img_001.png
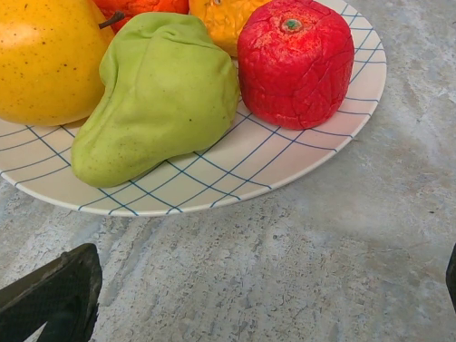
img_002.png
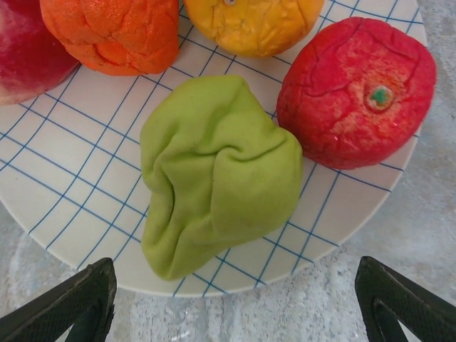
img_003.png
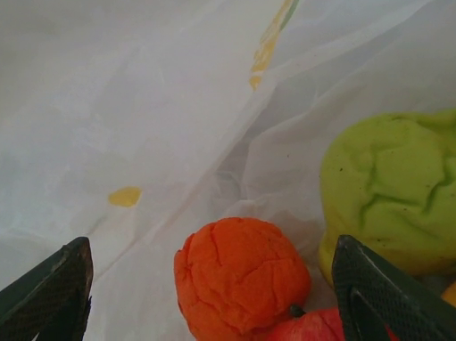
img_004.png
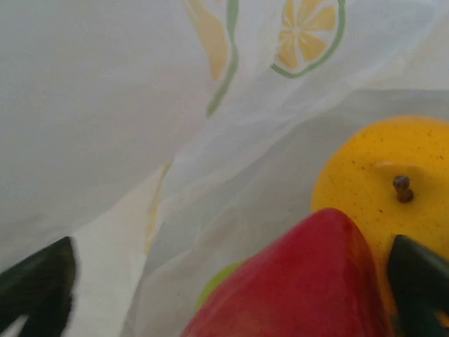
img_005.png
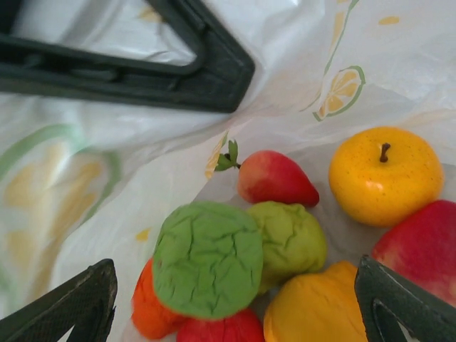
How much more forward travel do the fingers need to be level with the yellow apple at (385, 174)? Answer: 0.103 metres.
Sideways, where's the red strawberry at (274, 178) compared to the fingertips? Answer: Right 0.033 metres.
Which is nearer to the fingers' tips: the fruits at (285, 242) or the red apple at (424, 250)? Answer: The fruits.
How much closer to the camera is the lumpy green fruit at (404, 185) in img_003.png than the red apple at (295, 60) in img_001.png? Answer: 0.035 metres.
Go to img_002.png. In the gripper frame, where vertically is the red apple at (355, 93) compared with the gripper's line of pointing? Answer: Up 0.056 metres.
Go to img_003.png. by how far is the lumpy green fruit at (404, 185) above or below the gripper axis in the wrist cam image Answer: Up 0.005 metres.
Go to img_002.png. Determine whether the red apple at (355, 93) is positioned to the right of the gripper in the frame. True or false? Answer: True.
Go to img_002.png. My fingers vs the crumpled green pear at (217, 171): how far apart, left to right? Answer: Left 0.006 metres.
